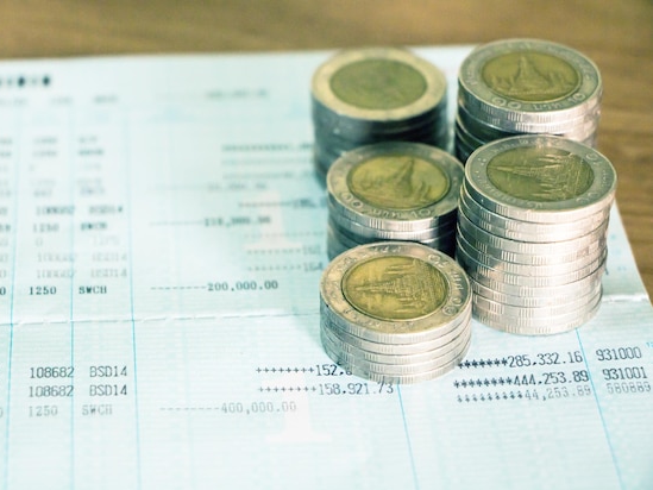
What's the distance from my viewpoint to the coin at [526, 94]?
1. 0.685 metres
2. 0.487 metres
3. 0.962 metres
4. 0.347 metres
4

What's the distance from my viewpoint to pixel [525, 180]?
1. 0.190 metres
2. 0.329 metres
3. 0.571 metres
2

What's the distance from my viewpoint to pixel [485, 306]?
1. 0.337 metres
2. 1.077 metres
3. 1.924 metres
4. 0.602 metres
1

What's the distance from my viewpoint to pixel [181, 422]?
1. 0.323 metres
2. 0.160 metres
1

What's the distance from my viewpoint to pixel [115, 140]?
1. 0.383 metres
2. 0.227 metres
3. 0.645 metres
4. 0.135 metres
1

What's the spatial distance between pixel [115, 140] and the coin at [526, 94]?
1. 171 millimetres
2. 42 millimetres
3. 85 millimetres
3

